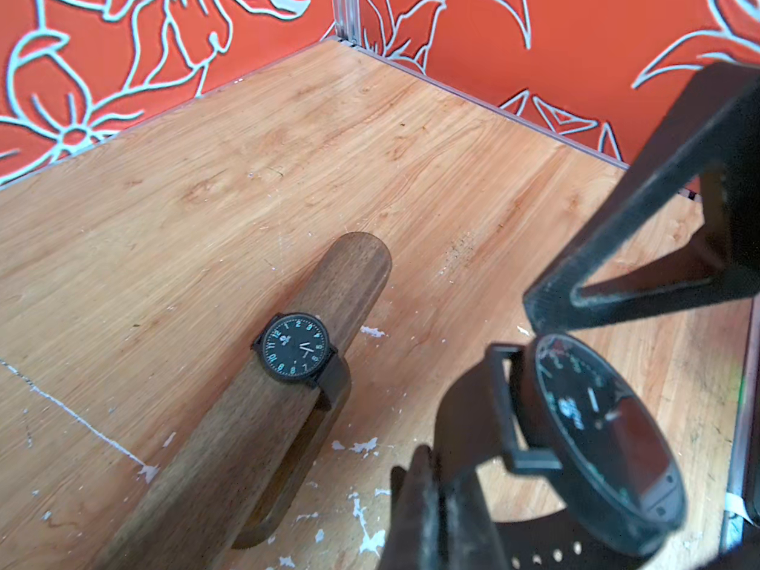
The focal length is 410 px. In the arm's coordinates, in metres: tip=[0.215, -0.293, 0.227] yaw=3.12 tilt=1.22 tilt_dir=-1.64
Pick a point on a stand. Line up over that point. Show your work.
Stand: at (256, 428)
Where the gripper would land: (440, 464)
Offset right in the picture ~ -0.083 m
Offset up in the picture ~ 0.050 m
Picture right, in the arm's axes = (cos(yaw), sin(yaw)) = (cos(3.12), sin(3.12)) = (-1.000, 0.022)
Picture up, in the arm's axes = (-sin(yaw), cos(yaw)) = (-0.022, -1.000)
Move = offset right * picture right + offset up * picture up = -0.083 * (-1.000, 0.022) + 0.050 * (-0.022, -1.000) = (0.082, -0.052) m
Goal = tip + move = (0.215, -0.293) + (0.082, -0.052) = (0.297, -0.345) m
Length of the move = sqrt(0.082**2 + (-0.052)**2) = 0.097 m
Lined up before the move (within 0.02 m)? 0.097 >= 0.02, so no
